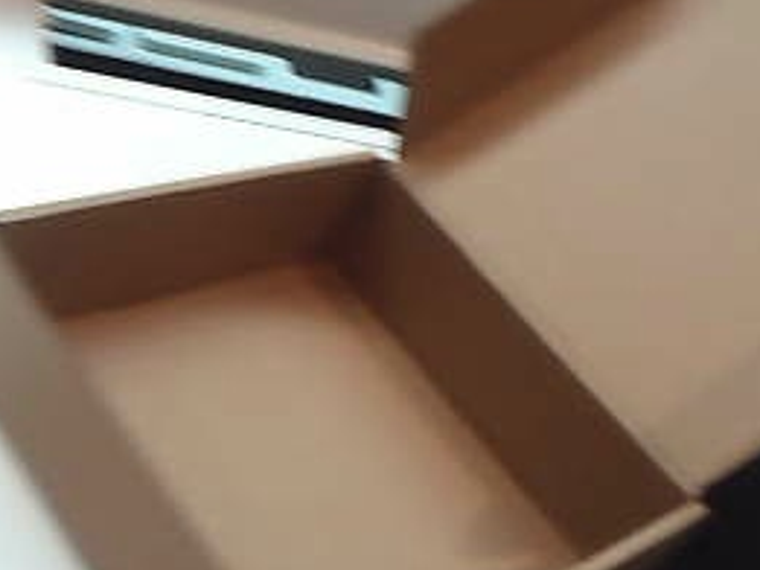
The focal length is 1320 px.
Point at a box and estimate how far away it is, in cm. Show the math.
Location: (356, 417)
Edge pixels: (413, 71), (700, 516)
Apparent size = sqrt((700 - 413)^2 + (516 - 71)^2) = 530 px
Physical size: about 20.7 cm
Depth = focal length * physical size / apparent size = 1320 * 20.7 / 530 = 51.6 cm
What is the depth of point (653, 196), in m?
0.536
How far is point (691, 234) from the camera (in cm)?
52.5
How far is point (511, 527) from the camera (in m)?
0.512
